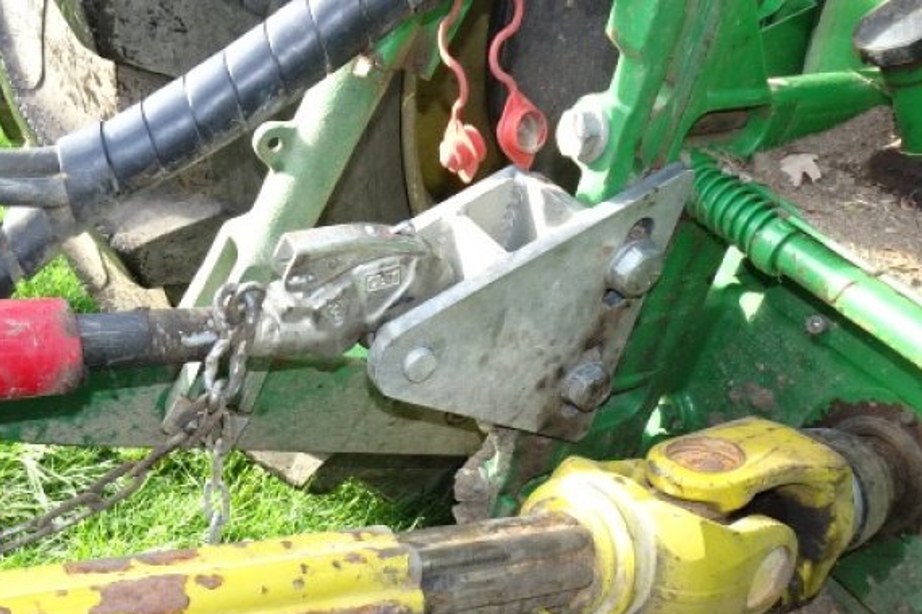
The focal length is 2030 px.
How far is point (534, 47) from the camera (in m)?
1.416
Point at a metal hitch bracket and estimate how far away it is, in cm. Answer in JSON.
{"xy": [528, 301], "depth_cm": 121.6}
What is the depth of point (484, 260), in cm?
119.4
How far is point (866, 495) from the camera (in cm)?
126.9
